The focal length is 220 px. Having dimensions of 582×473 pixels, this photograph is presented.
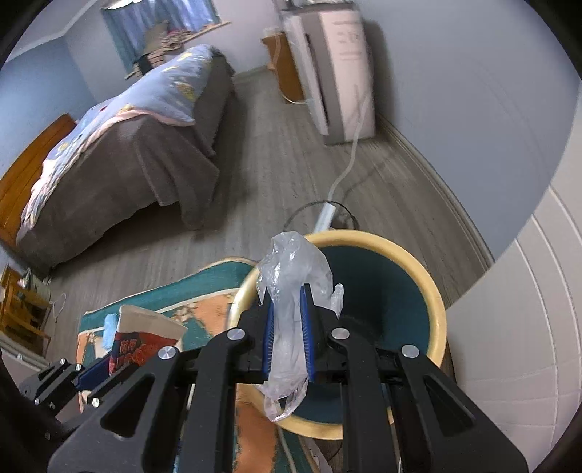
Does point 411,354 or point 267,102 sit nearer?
point 411,354

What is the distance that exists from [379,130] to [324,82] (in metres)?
0.35

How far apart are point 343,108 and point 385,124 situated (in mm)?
199

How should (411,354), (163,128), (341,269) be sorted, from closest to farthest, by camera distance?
(411,354) → (341,269) → (163,128)

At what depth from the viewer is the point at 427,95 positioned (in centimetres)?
44.0

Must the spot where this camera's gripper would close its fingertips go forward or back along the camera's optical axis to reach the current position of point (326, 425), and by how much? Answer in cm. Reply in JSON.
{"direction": "forward", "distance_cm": 3.9}

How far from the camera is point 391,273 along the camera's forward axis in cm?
28.5

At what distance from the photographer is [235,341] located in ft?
0.23

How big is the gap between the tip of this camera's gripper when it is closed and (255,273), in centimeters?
16.5

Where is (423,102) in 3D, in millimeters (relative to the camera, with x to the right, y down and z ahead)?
(395, -399, 478)

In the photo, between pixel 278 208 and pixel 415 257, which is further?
pixel 278 208

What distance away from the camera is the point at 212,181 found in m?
0.83

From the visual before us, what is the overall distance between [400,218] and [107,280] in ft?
4.01

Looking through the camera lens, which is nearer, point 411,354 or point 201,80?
point 411,354

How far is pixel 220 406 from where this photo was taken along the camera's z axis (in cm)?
4.3

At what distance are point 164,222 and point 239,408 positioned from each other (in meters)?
0.87

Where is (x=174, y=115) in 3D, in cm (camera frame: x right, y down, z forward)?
(-37.7, -40.5, 58.7)

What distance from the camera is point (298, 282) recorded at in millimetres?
108

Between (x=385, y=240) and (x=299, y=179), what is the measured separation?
572mm

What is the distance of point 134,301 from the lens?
35.7 cm

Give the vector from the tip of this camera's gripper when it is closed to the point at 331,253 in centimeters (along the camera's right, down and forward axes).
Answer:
(5.9, -1.6, 18.2)

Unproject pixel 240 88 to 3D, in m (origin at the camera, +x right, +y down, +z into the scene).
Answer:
(-0.502, -1.586, 1.948)

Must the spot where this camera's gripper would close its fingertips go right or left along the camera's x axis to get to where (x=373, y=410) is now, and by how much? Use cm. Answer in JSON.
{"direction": "right", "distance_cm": 2.1}

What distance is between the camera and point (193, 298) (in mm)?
327

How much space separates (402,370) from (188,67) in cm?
134.3

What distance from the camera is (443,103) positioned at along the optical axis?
1.284 feet

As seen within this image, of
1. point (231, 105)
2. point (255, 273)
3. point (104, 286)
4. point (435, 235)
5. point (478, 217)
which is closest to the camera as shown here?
point (255, 273)
